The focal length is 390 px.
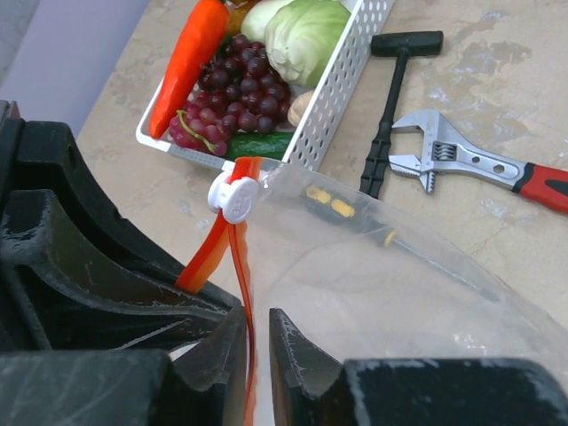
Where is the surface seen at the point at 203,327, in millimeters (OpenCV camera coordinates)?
(-36, 51, 169)

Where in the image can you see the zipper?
[242, 266]

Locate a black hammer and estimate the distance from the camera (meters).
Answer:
(393, 98), 0.408 meters

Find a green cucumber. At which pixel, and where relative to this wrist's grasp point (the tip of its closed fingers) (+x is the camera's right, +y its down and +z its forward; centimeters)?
(262, 144), offset (-1.4, -11.3, 27.5)

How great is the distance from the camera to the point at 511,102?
0.374m

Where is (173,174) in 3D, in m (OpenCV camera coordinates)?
(-0.150, -0.052, 0.515)

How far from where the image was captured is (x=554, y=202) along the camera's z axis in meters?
0.322

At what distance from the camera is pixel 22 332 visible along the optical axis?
0.104 metres

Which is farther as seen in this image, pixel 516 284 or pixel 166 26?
pixel 166 26

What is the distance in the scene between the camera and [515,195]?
347mm

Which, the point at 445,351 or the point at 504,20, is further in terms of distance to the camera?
the point at 504,20

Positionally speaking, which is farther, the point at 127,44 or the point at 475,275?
the point at 127,44

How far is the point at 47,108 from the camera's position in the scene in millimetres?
597

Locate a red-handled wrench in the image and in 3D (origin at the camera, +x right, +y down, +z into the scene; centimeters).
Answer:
[501, 169], at (19.3, -3.9, 35.0)

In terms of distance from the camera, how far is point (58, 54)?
58.8 centimetres

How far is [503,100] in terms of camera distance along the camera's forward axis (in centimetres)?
37.8

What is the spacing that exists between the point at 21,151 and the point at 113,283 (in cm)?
4.8

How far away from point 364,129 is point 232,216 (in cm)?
33.1

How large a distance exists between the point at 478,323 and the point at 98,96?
0.668 m

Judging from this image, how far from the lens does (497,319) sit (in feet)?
1.038

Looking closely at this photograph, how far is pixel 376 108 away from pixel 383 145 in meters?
0.052

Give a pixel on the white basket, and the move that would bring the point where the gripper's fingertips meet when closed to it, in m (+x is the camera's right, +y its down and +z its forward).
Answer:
[328, 98], offset (0.055, -0.153, 0.246)
